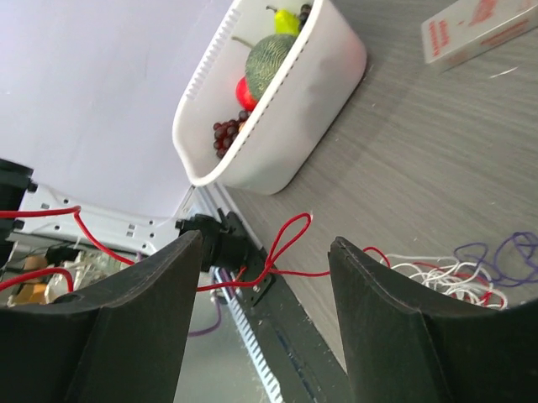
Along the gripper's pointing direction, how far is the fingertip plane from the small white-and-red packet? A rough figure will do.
About 305 millimeters.
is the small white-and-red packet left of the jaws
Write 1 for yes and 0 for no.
0
